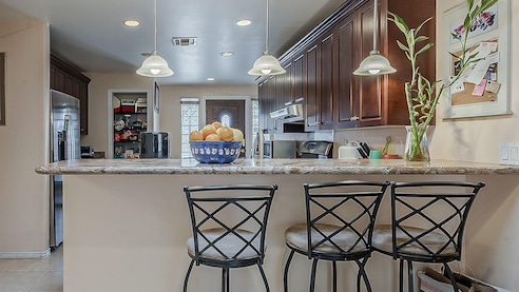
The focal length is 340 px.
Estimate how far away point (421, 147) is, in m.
2.115
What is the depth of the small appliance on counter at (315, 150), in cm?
373.6
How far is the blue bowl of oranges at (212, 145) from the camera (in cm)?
190.3
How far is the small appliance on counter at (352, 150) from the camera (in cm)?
292.2
